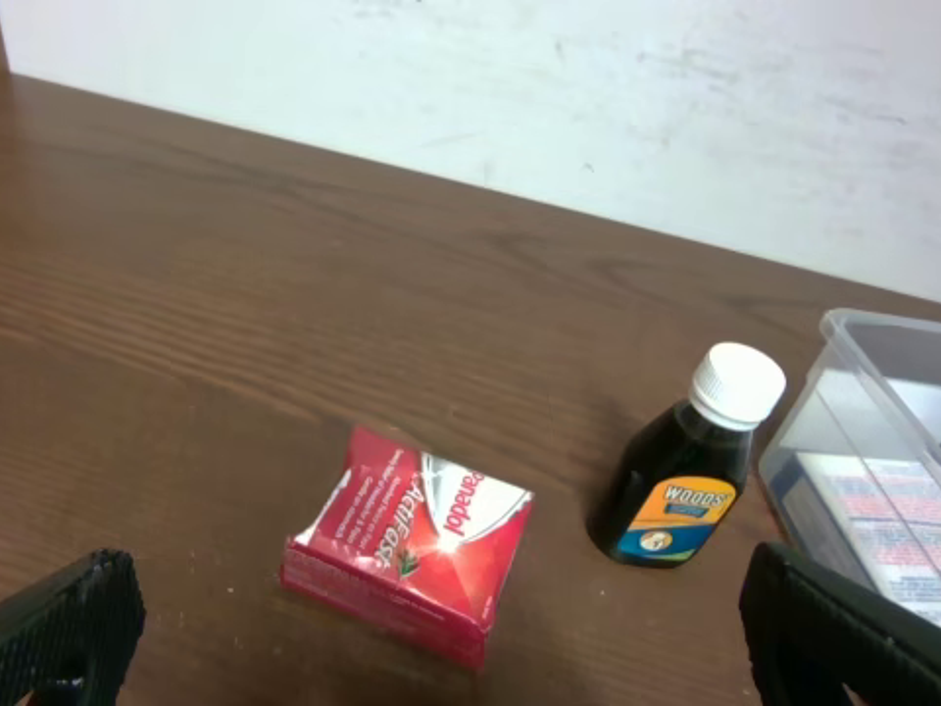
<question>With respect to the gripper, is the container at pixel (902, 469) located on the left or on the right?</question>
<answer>right</answer>
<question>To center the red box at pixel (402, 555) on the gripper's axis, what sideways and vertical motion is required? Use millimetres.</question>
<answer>left 8mm, down 103mm</answer>
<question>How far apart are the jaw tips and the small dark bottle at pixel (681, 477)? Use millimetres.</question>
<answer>195mm</answer>
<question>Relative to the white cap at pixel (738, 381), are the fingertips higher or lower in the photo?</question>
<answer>lower</answer>
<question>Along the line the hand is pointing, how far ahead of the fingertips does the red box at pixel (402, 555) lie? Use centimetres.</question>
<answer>11.3cm</answer>
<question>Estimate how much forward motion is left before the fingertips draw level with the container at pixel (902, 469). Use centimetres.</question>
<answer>16.8cm</answer>
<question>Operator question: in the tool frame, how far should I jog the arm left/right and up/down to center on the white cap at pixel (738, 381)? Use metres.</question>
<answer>right 0.115m, down 0.040m</answer>
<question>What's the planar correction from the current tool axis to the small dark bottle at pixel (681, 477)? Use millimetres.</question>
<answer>right 104mm, down 87mm</answer>
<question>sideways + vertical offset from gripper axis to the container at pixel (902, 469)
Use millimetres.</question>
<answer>right 220mm, down 104mm</answer>
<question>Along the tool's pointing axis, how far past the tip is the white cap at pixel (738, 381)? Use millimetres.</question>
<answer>135mm</answer>
